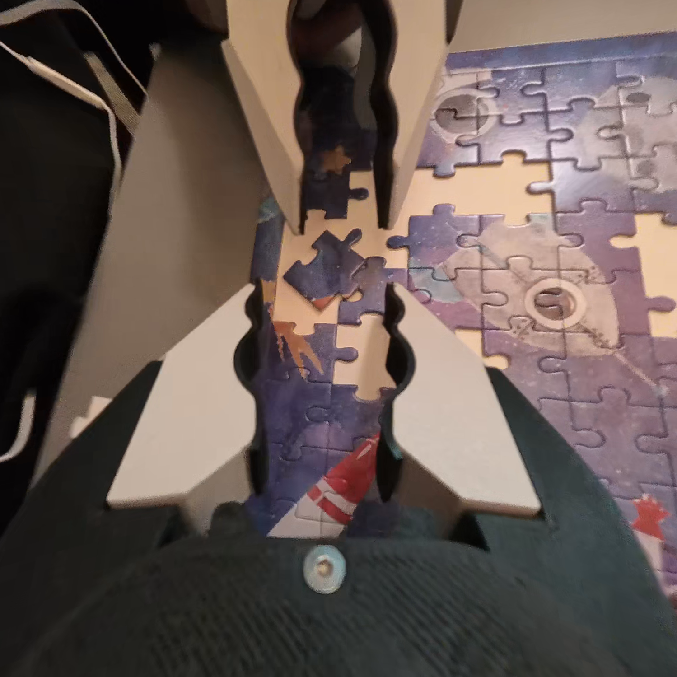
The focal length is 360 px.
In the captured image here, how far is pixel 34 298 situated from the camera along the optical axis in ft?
0.57

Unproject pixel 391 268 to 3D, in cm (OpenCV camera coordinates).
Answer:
(2.4, -3.3, 16.8)

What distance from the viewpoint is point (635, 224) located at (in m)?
0.16

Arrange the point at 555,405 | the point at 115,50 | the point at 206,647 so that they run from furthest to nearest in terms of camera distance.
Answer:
the point at 115,50 > the point at 555,405 > the point at 206,647

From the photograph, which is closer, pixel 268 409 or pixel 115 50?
pixel 268 409

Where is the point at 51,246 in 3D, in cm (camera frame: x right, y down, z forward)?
(-14.9, -4.8, 18.0)

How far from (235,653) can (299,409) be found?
0.12m

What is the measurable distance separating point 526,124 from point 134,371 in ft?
0.74

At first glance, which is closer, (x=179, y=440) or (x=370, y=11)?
(x=179, y=440)

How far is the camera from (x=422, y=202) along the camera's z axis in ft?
0.57

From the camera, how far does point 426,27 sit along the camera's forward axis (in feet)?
0.39

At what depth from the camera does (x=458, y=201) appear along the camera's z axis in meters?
0.17

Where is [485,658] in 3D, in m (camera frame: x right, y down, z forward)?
(0.017, 0.037, 0.045)

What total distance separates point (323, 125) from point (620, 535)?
202mm

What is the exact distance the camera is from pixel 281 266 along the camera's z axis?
0.579 feet

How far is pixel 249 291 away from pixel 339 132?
120 millimetres

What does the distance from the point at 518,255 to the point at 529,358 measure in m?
0.04

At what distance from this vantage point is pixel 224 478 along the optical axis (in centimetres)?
6.7

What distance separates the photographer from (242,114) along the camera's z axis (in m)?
0.20

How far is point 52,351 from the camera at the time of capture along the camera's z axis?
0.18m

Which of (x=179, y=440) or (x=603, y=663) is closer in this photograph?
(x=603, y=663)

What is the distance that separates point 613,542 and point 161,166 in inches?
9.51

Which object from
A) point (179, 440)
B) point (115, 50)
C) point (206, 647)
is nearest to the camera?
point (206, 647)
